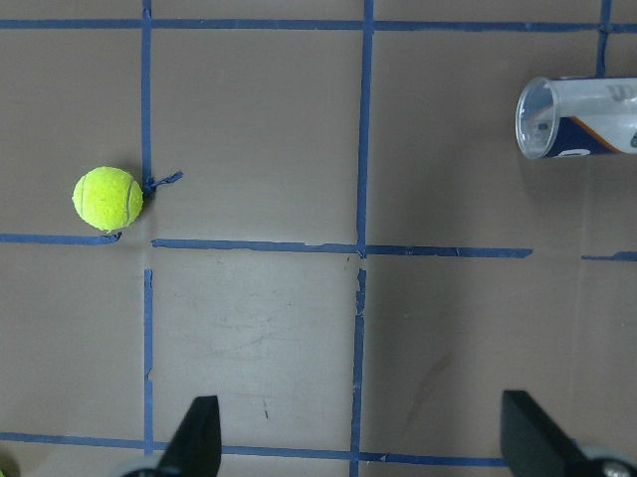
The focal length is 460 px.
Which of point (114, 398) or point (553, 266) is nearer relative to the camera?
point (553, 266)

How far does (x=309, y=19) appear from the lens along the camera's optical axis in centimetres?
49.0

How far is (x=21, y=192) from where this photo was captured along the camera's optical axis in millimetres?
520

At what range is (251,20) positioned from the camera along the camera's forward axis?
49.3 cm

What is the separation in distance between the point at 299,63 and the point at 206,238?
8.56 inches

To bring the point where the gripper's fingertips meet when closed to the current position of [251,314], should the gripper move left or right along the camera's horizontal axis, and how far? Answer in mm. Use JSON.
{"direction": "left", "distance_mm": 93}

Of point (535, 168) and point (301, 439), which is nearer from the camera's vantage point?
point (535, 168)

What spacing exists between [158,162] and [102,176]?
0.067 metres

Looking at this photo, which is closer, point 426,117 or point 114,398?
point 426,117

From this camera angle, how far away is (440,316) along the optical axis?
0.511 meters

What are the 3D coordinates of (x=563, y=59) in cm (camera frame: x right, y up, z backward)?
(25.4, 18.8, -48.4)

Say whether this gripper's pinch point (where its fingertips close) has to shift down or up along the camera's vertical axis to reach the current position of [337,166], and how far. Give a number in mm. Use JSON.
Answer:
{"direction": "up", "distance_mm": 136}

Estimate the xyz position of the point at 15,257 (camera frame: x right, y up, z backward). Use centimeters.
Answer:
(-35.4, -2.3, -52.8)

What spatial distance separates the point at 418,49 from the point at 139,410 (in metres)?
0.514

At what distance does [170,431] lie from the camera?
53.7 centimetres

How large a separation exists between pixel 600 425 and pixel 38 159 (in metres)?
0.699

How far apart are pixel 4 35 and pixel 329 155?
38.5 cm

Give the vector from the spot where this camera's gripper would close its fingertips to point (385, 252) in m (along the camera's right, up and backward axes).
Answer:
(0.057, 0.042, -0.347)

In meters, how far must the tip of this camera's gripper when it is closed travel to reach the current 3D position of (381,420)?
0.398

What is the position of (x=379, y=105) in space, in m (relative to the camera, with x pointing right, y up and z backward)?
(0.061, 0.142, -0.495)

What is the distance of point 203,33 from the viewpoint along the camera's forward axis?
1.628 ft

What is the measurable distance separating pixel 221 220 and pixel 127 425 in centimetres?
26.8

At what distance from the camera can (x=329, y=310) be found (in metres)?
0.516

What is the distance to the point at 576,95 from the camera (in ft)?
1.378

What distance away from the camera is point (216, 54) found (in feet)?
1.632
